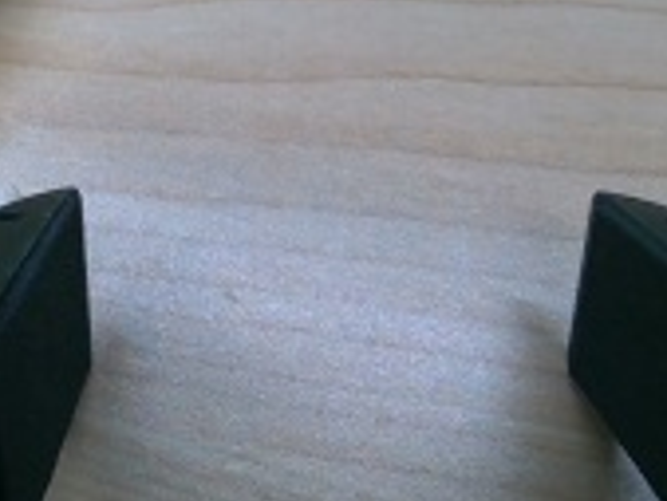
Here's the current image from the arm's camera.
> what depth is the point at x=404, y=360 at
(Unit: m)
0.109 metres
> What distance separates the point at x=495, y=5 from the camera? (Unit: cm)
13.7 centimetres
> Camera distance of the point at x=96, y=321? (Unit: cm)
10.9 centimetres
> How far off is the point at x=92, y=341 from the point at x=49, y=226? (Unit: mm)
30 millimetres
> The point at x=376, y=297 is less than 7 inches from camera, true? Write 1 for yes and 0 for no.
1
